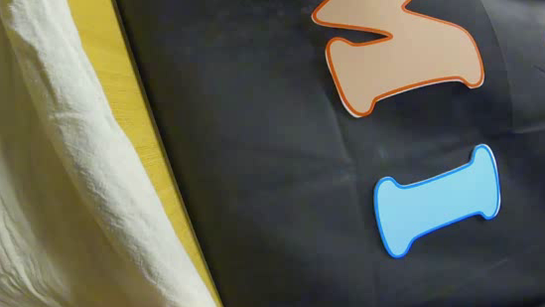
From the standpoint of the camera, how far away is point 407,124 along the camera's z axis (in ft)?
1.89

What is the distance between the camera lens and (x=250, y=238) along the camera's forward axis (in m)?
0.58

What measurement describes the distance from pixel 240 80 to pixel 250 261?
0.39 m

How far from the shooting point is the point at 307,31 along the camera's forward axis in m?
0.57

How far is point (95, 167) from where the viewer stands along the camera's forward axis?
0.10 meters

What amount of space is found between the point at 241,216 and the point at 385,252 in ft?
0.97

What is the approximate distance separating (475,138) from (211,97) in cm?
52.6

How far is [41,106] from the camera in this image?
92 millimetres

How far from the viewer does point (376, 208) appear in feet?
1.85

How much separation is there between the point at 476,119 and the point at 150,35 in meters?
0.68

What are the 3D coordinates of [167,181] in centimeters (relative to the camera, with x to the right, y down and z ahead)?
(-19.8, 5.8, 57.7)

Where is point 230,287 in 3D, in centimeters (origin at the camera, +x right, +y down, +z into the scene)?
(-7.7, 31.1, 59.7)

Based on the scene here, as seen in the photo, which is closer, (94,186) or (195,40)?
(94,186)

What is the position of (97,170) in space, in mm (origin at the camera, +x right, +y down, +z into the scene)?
(-60, 6, 98)

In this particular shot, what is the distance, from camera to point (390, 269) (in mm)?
570

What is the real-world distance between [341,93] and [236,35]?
23.6 centimetres

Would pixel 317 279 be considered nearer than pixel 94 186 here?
No

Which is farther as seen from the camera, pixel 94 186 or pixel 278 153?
pixel 278 153

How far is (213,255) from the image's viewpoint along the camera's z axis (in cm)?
59.8

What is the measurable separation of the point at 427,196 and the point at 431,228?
7.3cm

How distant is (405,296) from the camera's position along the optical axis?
1.893ft
